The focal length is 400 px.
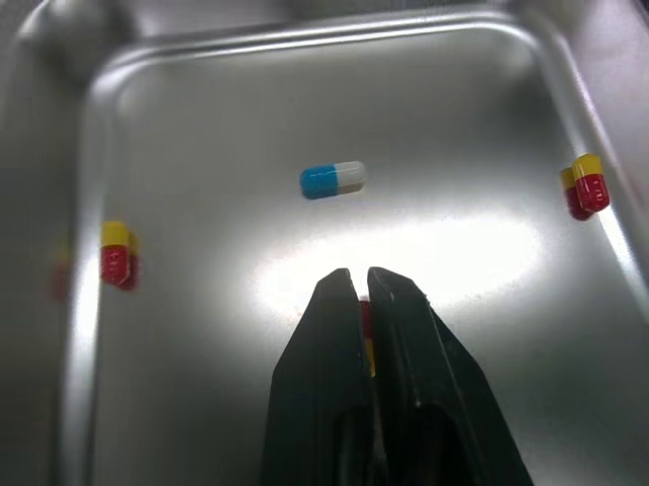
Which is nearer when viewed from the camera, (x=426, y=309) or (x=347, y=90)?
(x=426, y=309)

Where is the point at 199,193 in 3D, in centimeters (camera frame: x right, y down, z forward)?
(-4.0, -1.6, 12.7)

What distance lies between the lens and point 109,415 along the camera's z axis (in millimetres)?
105

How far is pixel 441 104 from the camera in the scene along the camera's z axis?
138 mm

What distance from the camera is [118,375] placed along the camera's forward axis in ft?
0.357

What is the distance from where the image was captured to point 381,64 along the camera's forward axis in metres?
0.144

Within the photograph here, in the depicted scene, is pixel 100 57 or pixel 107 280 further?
pixel 100 57

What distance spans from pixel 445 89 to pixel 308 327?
10.6cm

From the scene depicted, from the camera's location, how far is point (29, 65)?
122 millimetres

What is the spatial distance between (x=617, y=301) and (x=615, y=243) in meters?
0.018

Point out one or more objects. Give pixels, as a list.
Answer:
- pinched capsule (365, 330)

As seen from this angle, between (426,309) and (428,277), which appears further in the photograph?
(428,277)

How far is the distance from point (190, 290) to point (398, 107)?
0.299ft

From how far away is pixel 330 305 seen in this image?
7.9 cm

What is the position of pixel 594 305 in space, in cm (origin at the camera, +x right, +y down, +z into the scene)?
(7.7, 1.8, 11.3)

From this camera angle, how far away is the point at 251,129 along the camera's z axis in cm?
13.6

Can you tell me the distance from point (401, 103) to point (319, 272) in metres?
0.067

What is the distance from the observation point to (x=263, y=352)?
110 millimetres
